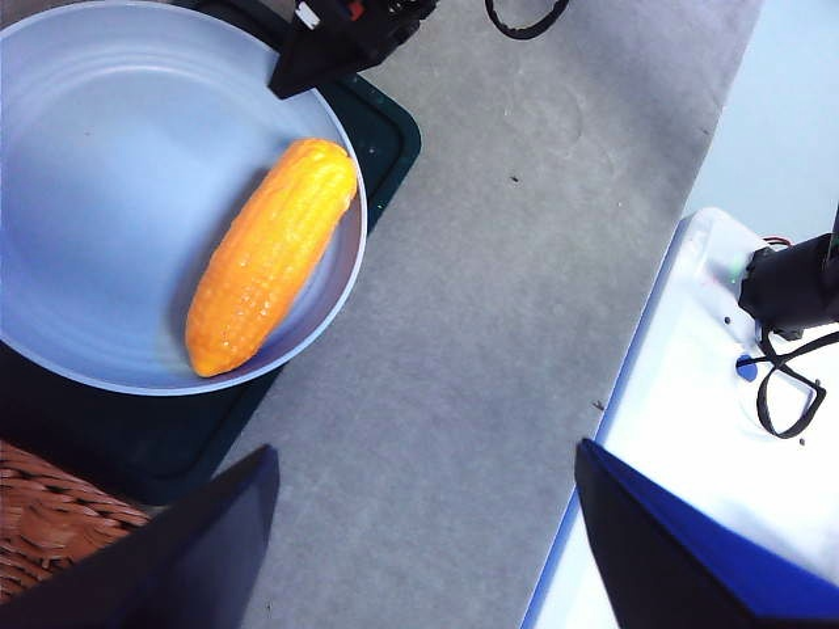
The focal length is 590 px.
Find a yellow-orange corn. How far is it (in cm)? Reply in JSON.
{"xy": [269, 256], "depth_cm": 29.4}
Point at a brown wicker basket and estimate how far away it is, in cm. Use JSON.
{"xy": [39, 526], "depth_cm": 24.4}
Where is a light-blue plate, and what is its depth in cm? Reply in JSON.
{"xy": [106, 157], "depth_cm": 31.7}
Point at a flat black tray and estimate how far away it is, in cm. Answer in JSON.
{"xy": [133, 434], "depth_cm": 29.5}
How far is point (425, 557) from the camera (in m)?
0.337
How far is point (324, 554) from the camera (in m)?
0.318
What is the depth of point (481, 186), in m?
0.401
